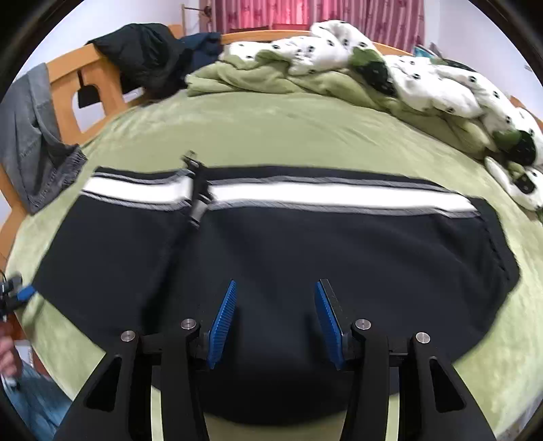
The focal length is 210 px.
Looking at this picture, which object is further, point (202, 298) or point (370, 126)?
point (370, 126)

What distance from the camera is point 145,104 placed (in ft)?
2.147

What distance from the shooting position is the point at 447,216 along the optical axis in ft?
0.662

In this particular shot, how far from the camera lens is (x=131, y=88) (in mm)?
589

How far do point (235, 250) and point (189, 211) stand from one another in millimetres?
75

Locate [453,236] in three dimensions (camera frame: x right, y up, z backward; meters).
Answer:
(0.216, -0.006, -0.186)

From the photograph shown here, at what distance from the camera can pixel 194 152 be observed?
1.108 feet

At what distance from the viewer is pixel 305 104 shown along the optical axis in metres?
0.510

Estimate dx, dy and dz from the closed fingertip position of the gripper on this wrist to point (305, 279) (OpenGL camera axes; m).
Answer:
(0.025, -0.006, -0.051)

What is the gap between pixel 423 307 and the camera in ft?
0.509

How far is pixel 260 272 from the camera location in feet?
0.609

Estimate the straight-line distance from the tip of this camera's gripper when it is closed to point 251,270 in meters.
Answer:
0.063

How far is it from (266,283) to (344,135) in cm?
34.8

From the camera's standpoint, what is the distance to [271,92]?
59.3 centimetres

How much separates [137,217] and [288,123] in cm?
35.7

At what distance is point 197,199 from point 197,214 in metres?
0.019

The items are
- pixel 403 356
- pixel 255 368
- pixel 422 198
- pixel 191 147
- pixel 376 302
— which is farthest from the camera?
pixel 191 147

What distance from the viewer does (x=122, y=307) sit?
0.157 metres

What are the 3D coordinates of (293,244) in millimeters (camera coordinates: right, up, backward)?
(17, -12, -199)

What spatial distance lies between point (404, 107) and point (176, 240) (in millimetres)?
686

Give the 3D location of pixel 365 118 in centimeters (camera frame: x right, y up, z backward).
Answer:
(24.2, 30.4, -46.6)

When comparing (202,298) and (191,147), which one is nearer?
(202,298)

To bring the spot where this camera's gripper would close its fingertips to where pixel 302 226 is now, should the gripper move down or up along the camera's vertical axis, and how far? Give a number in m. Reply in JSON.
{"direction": "up", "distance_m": 0.041}

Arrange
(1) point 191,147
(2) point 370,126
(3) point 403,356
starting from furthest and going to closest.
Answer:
(2) point 370,126, (1) point 191,147, (3) point 403,356

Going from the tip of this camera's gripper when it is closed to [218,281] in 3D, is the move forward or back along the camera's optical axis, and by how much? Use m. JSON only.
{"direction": "forward", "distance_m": 0.051}

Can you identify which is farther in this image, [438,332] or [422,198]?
[422,198]

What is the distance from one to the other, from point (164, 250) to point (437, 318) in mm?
288
